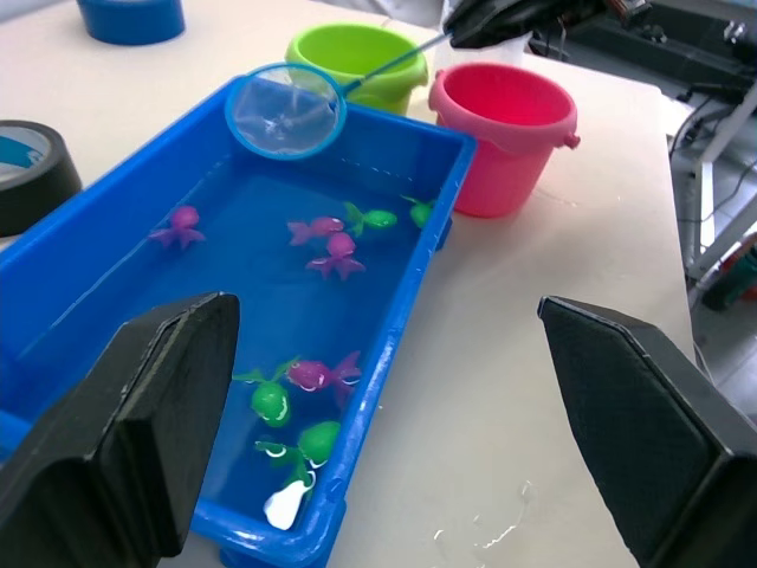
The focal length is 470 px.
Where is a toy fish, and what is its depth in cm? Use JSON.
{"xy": [185, 218], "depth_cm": 32.2}
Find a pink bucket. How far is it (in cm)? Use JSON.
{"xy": [522, 115], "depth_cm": 41.3}
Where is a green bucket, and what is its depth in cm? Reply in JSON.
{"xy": [348, 50], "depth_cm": 42.5}
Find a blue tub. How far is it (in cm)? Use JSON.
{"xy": [85, 271], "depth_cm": 26.6}
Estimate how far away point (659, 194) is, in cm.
47.1
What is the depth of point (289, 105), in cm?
32.7
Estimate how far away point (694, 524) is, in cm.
6.0
